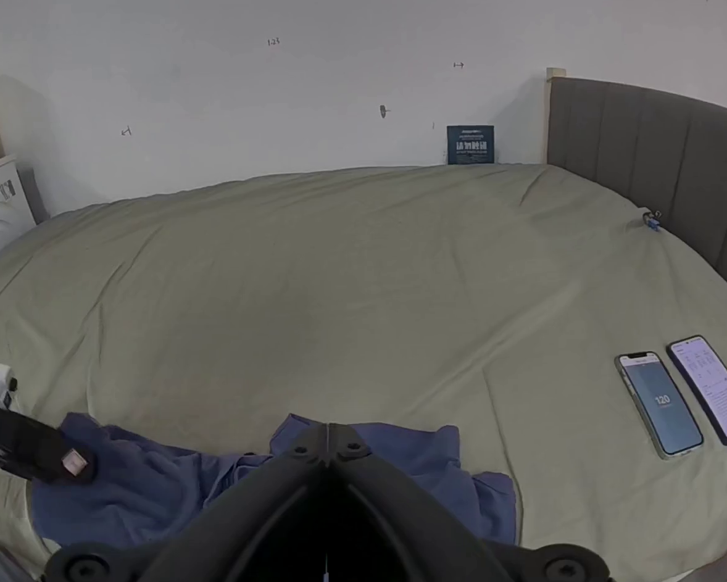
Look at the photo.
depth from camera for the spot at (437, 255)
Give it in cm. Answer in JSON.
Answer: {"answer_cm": 57.9}
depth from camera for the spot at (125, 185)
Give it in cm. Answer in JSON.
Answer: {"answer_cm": 118.8}
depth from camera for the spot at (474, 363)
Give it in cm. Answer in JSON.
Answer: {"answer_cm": 38.2}
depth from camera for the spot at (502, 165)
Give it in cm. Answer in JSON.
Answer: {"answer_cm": 107.3}
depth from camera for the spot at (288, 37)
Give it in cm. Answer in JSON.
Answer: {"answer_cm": 94.7}
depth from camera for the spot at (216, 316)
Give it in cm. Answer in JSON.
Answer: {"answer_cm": 47.4}
